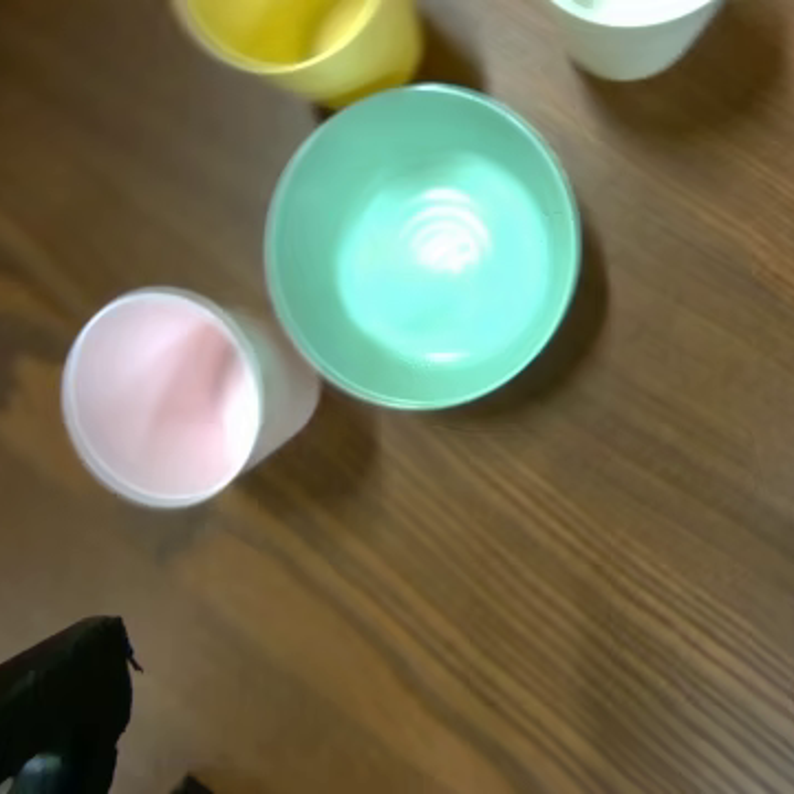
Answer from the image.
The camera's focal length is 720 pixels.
In the frame, the yellow cup near (265,43) relative to the mint green bowl near (422,239) is on the left.
Looking at the image, the yellow cup near (265,43) is positioned relative to the mint green bowl near (422,239) in this vertical direction: up.
